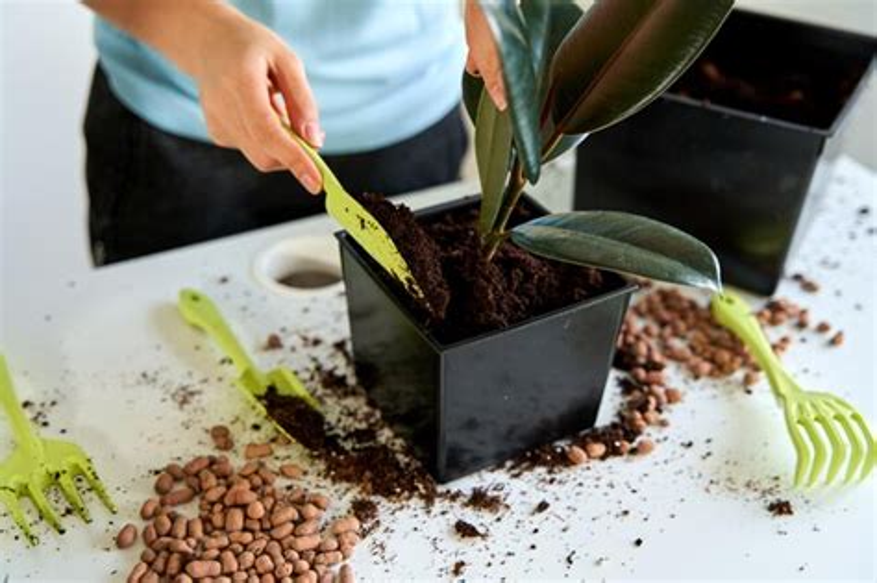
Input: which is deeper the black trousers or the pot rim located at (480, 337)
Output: The black trousers.
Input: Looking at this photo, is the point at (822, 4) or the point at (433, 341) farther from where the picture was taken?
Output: The point at (822, 4).
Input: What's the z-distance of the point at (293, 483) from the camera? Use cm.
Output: Approx. 96.3 centimeters.
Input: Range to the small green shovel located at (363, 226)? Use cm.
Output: Approx. 87.3 centimeters.
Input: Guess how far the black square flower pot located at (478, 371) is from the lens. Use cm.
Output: Approx. 90.1 centimeters.
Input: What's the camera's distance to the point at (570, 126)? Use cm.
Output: Approx. 87.3 centimeters.
